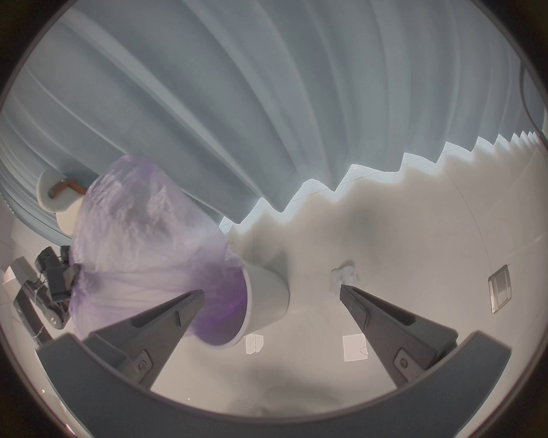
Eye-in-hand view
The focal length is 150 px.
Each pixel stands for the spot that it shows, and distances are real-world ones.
How far is the point at column 270, row 251 to the point at column 220, row 180? Use a full sentence.

The estimated distance from the point at column 220, row 180 to the point at column 270, row 251 is 0.322 m.

Work out which of the point at column 186, row 169 and the point at column 356, row 129 is closer to the camera. Use a full sentence.

Of the point at column 356, row 129 and the point at column 186, row 169, the one nearer the lens is the point at column 356, row 129.

For the log: distance between the point at column 186, row 169 and the point at column 356, row 129? Use a full sentence.

The straight-line distance between the point at column 186, row 169 and the point at column 356, row 129 is 0.514 m.

For this image, is the camera closer to the point at column 221, row 192 or not, when compared with the point at column 229, row 113? Reply YES or NO.

NO

Need depth of the point at column 398, row 161 from the camera. Use a full sentence.

The camera sees the point at column 398, row 161 at a depth of 0.362 m.

Depth of the point at column 220, row 180 from the viewer? Use a full sentence.

In camera coordinates, the point at column 220, row 180 has a depth of 0.498 m.

Roughly how far is the point at column 221, row 192 from the point at column 398, row 161 in the actual scene? Use a full sentence.

Measured point to point, the point at column 221, row 192 and the point at column 398, row 161 are 0.614 m apart.

